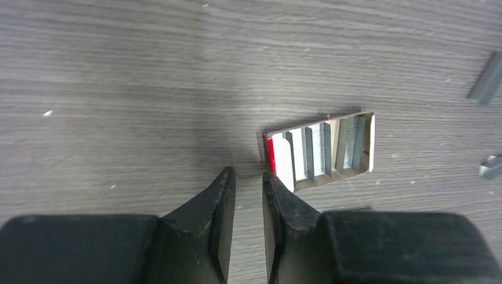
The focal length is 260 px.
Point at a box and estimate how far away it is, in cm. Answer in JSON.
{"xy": [319, 151], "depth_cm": 16.3}
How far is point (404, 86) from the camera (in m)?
0.167
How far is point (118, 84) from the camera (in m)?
0.120
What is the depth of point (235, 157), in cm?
14.9
